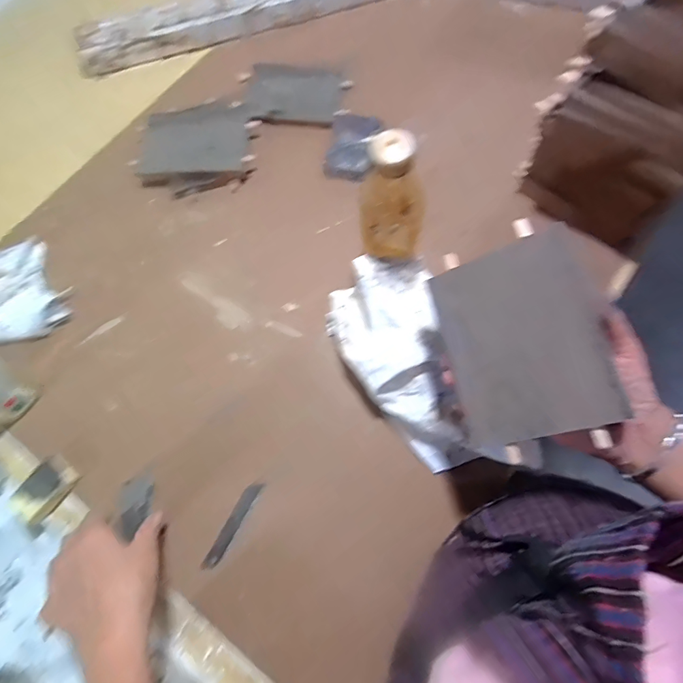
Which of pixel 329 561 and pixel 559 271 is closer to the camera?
pixel 559 271

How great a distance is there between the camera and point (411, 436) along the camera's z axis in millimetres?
468

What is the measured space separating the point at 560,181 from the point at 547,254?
313mm

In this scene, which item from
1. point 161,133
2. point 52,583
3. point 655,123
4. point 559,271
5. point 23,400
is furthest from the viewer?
point 161,133

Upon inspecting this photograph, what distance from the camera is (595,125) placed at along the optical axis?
44.2 cm

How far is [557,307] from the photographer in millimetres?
308

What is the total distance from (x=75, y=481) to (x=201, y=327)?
23.3cm

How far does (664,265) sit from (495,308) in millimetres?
1816

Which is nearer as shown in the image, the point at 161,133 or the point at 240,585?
the point at 240,585

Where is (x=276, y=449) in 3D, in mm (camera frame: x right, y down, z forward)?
(-87, 145, 548)

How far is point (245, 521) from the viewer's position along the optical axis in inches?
19.34

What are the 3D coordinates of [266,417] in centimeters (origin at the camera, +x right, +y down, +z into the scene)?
(-10.2, 10.3, 55.4)

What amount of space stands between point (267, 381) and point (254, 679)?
32.3 centimetres

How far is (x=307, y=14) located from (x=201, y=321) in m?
0.59

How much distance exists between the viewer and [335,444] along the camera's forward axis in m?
0.58

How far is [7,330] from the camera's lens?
53.8 centimetres

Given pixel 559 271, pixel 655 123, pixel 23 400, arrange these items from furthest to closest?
pixel 23 400 → pixel 655 123 → pixel 559 271

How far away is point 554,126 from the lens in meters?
0.49

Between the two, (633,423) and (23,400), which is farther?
(23,400)

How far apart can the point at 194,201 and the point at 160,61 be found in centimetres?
32.3

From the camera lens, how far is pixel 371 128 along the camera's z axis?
59.9 centimetres

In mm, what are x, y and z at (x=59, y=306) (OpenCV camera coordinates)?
(-372, -46, 540)

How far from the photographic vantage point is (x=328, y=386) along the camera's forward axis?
1.936 ft
